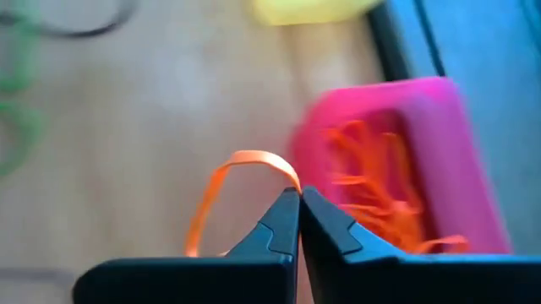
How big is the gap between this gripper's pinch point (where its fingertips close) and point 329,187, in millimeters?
58

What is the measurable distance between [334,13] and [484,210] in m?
0.20

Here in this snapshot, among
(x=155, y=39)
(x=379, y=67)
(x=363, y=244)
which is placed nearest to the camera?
(x=363, y=244)

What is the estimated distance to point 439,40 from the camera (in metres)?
0.36

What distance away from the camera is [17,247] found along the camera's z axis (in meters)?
0.15

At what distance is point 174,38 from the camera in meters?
0.20

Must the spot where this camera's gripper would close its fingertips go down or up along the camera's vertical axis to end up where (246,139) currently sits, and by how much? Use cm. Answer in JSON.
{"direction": "up", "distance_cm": 2.8}

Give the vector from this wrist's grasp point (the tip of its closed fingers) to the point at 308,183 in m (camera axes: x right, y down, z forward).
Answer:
(0.013, 0.004, 0.083)

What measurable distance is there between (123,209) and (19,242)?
54mm

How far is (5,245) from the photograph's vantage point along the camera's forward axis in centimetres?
15.1

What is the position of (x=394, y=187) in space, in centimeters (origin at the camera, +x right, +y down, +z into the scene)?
(10.4, 3.1, 24.0)

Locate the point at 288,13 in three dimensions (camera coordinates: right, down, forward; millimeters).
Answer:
(10, -111, 221)

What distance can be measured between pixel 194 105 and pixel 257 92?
0.165ft

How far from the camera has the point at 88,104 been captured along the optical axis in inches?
6.98

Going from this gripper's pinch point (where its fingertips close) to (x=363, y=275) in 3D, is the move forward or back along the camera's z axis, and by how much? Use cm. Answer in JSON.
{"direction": "back", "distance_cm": 6.1}

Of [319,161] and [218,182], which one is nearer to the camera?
[319,161]

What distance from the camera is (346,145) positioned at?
0.23m

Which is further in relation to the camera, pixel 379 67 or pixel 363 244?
pixel 379 67

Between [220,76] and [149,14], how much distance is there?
6.7 centimetres

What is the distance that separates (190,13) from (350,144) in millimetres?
165

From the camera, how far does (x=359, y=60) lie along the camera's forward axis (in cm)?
26.2

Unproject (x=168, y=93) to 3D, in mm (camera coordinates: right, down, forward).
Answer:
(-77, -42, 196)

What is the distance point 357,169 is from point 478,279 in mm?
198

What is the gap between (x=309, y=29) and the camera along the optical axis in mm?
248

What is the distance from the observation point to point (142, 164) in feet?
0.60

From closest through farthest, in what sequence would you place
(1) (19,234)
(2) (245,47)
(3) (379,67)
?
1. (1) (19,234)
2. (2) (245,47)
3. (3) (379,67)

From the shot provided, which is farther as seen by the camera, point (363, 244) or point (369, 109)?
point (369, 109)
